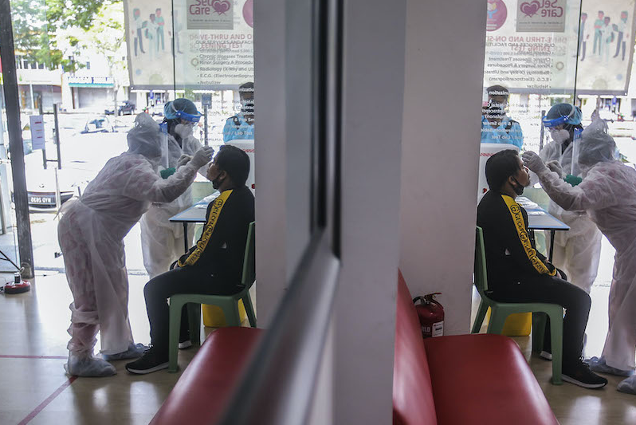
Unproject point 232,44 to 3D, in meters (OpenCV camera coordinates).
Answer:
(-0.66, -1.30, 4.91)

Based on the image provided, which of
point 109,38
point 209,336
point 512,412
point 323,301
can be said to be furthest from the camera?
point 109,38

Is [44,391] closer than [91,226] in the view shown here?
Yes

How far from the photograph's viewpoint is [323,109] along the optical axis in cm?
103

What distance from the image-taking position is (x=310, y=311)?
711 mm

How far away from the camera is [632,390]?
308cm

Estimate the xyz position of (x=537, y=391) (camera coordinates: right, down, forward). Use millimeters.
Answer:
(738, 600, 2055)

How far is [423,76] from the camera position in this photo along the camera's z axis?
3.15m

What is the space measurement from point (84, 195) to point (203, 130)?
122 centimetres

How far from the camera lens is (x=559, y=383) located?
3181 millimetres

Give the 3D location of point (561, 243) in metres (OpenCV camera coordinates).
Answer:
(1.76, 0.22, 4.43)

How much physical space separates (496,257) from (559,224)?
0.64m

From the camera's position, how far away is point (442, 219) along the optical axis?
10.6 feet

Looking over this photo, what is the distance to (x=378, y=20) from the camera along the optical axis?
136cm

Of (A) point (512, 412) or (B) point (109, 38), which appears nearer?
(A) point (512, 412)

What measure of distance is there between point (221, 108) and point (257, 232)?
233cm

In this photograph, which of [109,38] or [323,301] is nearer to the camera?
[323,301]

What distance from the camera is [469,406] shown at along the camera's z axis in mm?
1994

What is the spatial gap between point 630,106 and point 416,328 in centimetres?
687

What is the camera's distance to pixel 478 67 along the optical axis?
3.11m

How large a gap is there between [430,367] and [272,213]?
0.97 meters

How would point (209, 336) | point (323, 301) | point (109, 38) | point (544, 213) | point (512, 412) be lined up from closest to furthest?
1. point (323, 301)
2. point (512, 412)
3. point (209, 336)
4. point (544, 213)
5. point (109, 38)

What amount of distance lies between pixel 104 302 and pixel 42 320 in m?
1.08
